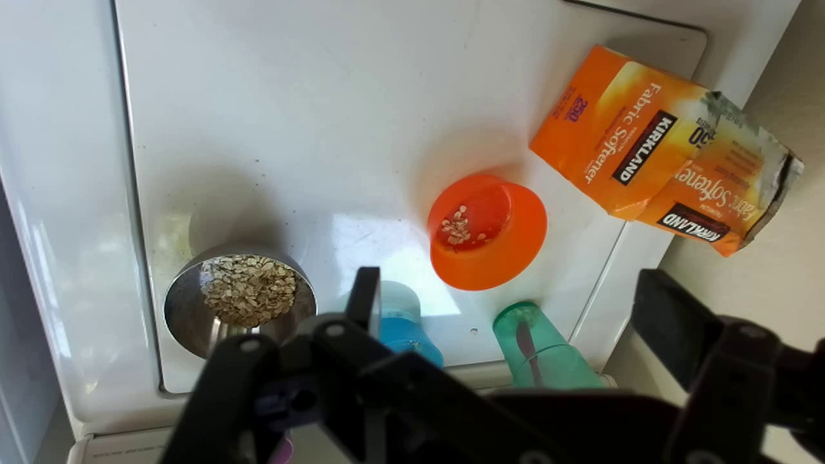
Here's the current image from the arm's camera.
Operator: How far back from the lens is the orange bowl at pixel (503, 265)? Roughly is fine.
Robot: 48 centimeters
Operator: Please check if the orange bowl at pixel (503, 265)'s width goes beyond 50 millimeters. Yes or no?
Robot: yes
